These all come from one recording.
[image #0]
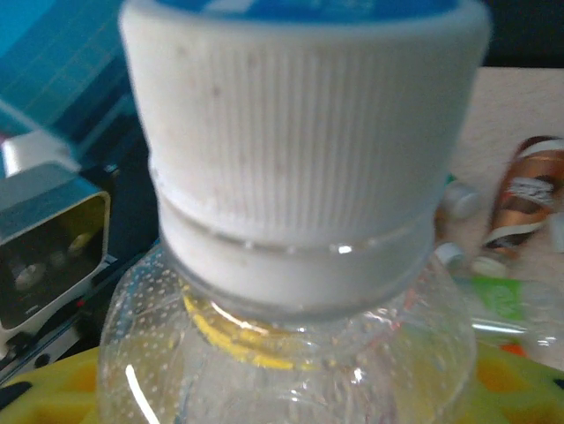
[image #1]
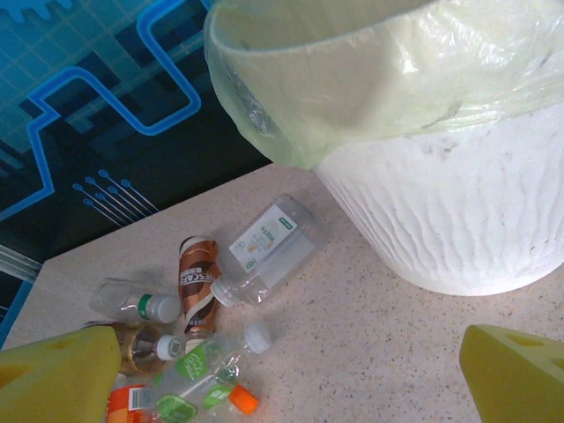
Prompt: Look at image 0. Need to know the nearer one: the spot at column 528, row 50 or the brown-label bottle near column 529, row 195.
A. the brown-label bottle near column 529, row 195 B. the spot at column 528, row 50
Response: A

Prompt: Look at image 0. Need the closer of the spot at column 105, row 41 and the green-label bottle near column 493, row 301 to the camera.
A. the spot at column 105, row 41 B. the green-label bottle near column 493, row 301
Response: B

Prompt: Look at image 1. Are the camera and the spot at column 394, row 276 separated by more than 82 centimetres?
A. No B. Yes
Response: A

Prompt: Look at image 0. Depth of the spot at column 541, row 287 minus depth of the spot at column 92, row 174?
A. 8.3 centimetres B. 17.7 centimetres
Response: B

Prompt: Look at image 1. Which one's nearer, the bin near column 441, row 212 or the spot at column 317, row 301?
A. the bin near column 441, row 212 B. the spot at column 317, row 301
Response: A

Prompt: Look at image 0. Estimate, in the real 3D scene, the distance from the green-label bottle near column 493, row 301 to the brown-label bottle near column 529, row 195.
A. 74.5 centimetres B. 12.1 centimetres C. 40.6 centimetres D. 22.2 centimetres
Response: B

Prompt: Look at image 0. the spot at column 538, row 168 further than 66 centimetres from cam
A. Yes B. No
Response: B

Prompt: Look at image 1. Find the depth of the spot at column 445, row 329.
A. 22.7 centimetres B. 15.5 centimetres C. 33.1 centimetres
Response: C

